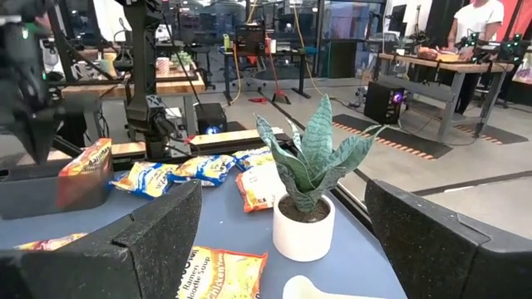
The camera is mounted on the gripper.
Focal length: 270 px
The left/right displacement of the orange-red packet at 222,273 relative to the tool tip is 0.067 m left.
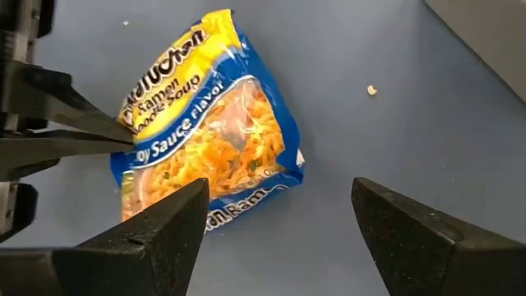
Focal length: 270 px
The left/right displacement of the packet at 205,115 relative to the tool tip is 0.041 m left.
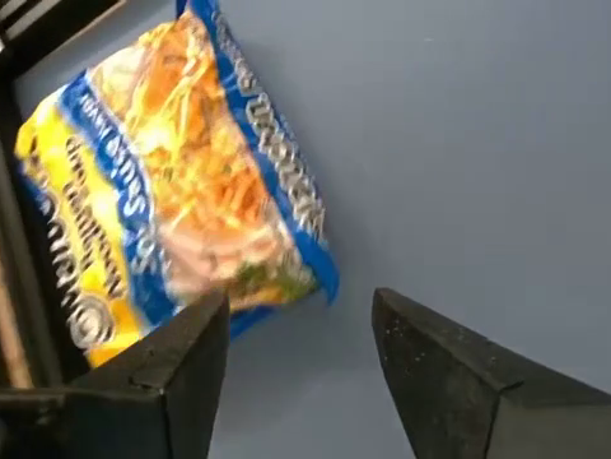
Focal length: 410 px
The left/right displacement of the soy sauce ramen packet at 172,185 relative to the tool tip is 0.042 m left.
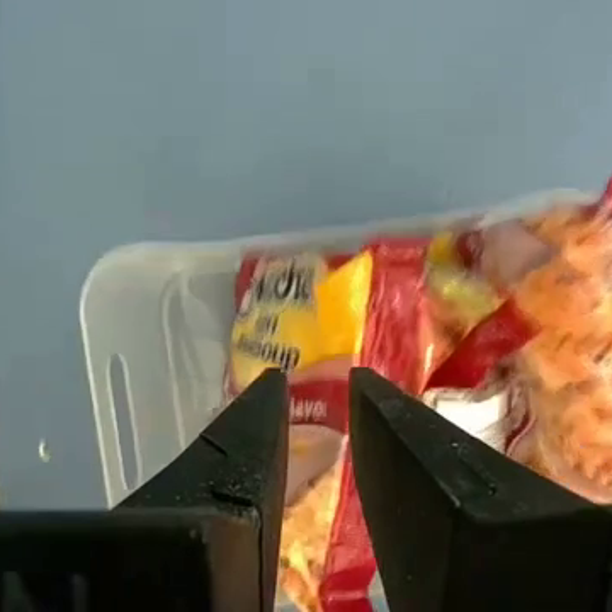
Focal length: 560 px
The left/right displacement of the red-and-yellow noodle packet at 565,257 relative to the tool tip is 0.083 m right.
